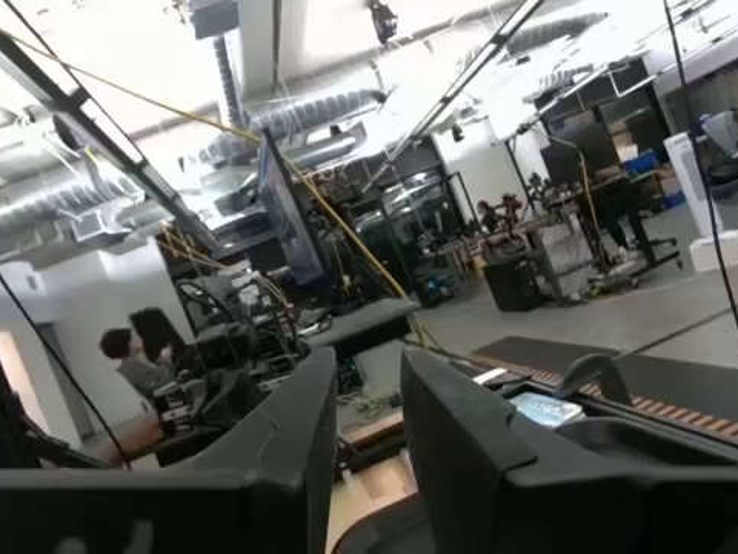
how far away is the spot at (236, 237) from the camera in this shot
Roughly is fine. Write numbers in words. sixteen feet
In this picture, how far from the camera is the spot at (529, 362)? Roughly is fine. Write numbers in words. twelve feet
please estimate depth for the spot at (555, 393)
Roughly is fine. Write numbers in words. two feet
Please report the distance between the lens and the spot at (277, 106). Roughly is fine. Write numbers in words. fourteen feet
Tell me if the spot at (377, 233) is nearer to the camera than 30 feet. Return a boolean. true
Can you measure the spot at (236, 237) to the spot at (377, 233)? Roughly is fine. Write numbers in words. five feet
